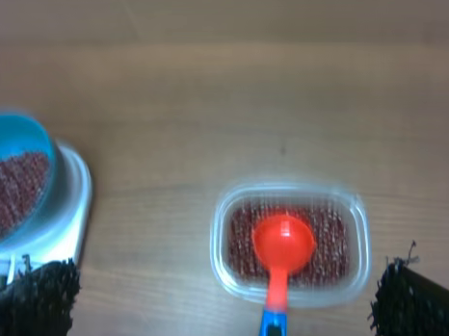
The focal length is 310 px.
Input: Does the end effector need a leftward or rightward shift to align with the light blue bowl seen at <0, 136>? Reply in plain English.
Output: The light blue bowl seen at <0, 136> is positioned to the gripper's left.
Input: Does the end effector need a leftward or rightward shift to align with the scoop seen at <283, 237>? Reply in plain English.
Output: The scoop seen at <283, 237> is positioned to the gripper's right.
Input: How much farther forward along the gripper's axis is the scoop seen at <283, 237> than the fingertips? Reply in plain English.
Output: In the pointing direction, the distance still to close between the jaws and the scoop seen at <283, 237> is 21.2 centimetres.
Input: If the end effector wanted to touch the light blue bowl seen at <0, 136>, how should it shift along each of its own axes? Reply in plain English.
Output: The hand-frame displacement from the fingertips to the light blue bowl seen at <0, 136> is 29.9 centimetres to the left, 6.2 centimetres down and 30.4 centimetres forward.
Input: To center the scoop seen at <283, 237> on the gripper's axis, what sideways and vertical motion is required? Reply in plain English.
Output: Aligning the claw with the scoop seen at <283, 237> in the gripper's own frame takes 5.8 centimetres to the right and 14.8 centimetres down.
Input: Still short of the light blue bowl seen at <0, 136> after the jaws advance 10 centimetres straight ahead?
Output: Yes
